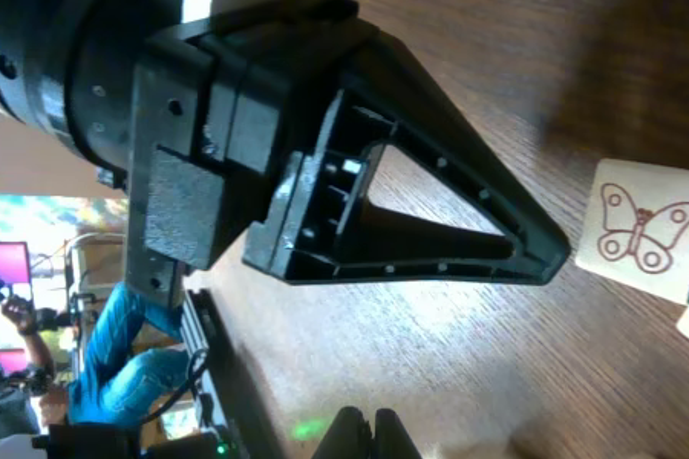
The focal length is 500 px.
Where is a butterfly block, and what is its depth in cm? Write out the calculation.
Position in the image: (653, 230)
Edge pixels: (656, 295), (688, 170)
Span in pixels = √((688 - 656)² + (295 - 170)²) = 129 px
Real span ≈ 3.0 cm
Depth = focal length × real span / span in pixels = 500 × 3.0 / 129 = 11.6 cm
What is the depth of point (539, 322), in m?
0.183
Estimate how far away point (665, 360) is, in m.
0.146
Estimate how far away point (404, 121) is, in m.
0.117
